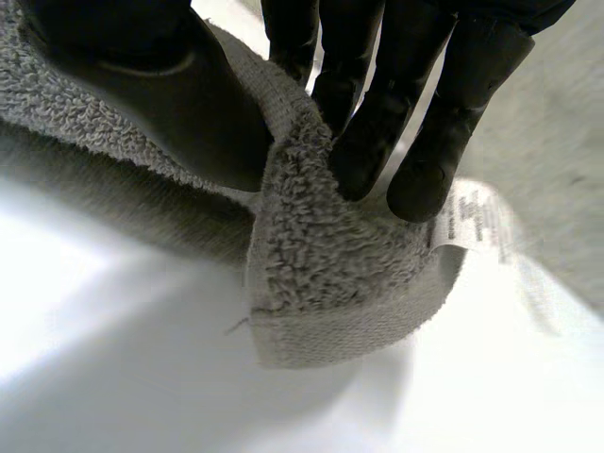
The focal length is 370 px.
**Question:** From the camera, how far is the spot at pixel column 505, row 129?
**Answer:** 47.9 cm

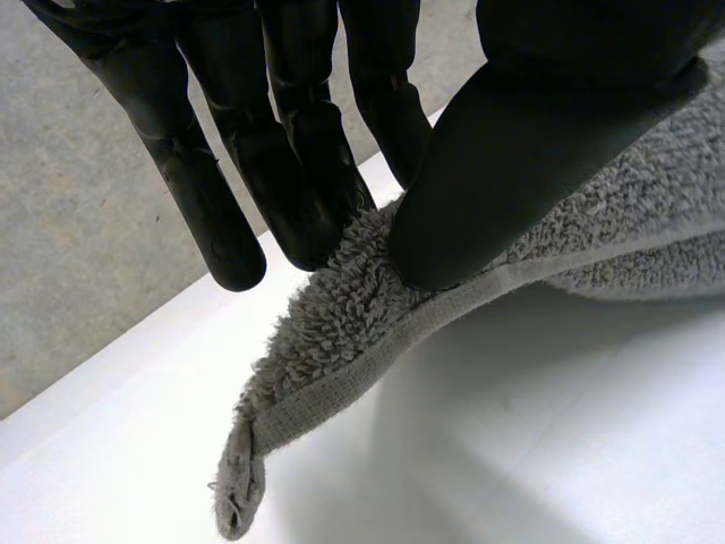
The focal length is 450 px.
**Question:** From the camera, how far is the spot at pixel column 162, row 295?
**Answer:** 61.5 cm

